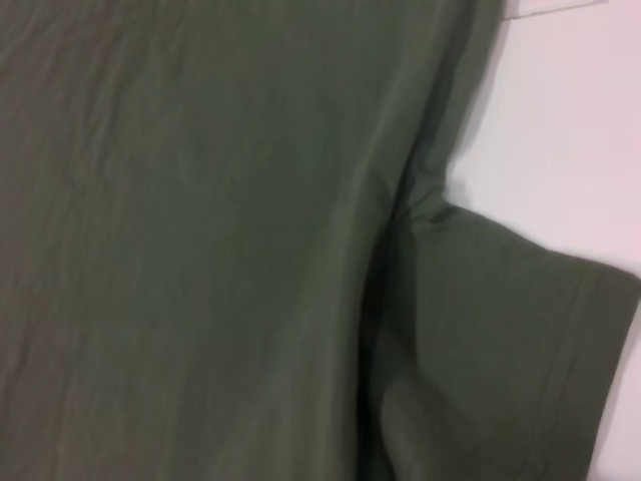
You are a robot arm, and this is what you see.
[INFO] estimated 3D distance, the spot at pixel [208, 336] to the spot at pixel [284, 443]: 6.5 cm
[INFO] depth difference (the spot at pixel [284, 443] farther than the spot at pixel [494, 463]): 3.2 cm
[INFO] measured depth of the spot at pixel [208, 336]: 28.1 cm
